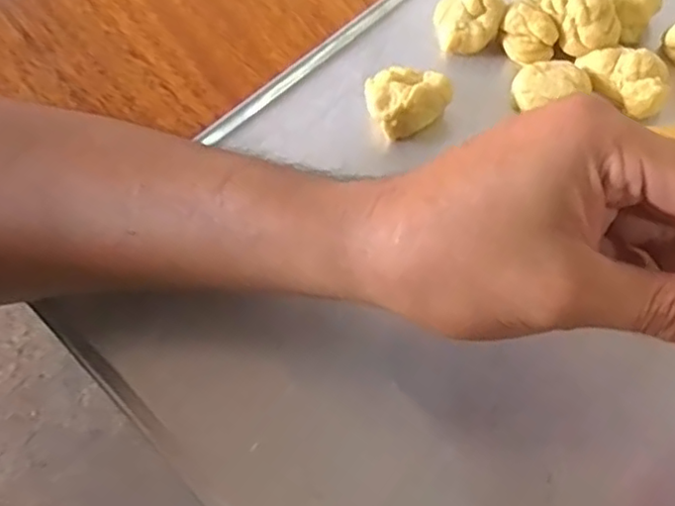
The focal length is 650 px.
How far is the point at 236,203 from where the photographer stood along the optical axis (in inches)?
9.10

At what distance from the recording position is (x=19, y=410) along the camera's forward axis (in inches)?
45.51

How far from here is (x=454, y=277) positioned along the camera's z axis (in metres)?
0.195

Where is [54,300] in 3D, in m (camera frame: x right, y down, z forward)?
(-0.115, 0.018, 0.298)

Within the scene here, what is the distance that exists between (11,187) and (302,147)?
13.0 cm

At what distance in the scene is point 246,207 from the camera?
22.9 cm

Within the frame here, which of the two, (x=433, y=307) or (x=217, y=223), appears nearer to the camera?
(x=433, y=307)

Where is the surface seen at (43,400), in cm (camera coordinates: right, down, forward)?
(-45.6, 22.8, 115.9)

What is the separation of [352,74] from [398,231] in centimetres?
18.3

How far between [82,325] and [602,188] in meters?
0.226

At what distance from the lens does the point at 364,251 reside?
0.212 metres

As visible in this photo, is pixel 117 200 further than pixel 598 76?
No

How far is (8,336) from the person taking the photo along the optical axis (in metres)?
1.222

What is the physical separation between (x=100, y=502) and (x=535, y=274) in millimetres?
1011

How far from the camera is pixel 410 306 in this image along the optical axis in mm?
204

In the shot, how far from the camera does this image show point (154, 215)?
0.245 m

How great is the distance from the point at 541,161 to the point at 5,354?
3.938ft

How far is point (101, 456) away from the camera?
3.558ft

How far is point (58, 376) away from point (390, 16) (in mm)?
991

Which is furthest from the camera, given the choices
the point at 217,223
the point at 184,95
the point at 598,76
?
the point at 184,95

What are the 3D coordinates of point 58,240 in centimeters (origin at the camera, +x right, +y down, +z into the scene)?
(-10.1, -0.6, 26.3)

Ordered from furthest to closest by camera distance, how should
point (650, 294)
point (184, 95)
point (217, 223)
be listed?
1. point (184, 95)
2. point (217, 223)
3. point (650, 294)

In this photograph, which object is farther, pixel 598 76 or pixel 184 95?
pixel 184 95
